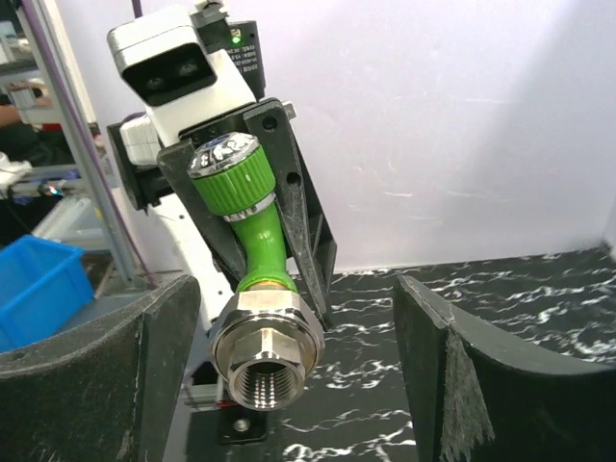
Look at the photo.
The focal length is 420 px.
Q: If this photo were placed immediately to the left of another photo, would the blue bin at 38,288 be closer to the join than to this photo's outer edge?
A: No.
Q: If you cut the picture in two and binned the half without the blue bin at 38,288, which half, right or left, did you bin?
A: Right.
